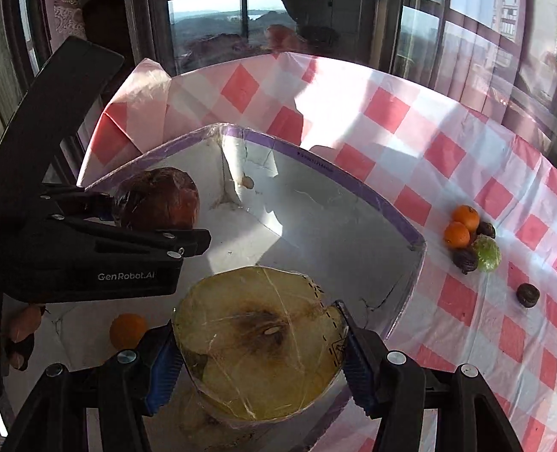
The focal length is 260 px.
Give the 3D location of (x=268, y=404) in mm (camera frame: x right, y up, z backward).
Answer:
(-2, -58, -71)

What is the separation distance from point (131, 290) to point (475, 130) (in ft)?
1.413

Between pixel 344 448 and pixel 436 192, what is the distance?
373 mm

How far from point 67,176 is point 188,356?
1270 millimetres

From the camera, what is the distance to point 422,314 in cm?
25.2

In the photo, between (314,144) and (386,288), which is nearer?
(386,288)

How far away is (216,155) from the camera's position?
293 mm

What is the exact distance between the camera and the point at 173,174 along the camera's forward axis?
0.165 metres

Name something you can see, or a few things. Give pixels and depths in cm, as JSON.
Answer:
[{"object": "white box", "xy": [345, 222], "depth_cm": 23.3}, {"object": "oranges", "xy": [466, 218], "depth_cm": 32.0}, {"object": "wrapped yellow fruit", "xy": [260, 341], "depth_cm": 8.5}]

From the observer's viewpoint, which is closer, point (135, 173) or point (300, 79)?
point (135, 173)

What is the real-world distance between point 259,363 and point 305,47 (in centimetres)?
65.5

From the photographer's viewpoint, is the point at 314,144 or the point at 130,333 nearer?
the point at 130,333

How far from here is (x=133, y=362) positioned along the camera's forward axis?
2.59 inches

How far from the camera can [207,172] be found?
29.9 cm

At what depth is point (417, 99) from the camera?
0.315 meters

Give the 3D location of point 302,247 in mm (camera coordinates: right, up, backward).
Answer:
(27, -24, -297)

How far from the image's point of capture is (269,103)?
1.252ft

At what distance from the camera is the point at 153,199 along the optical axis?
14.7cm
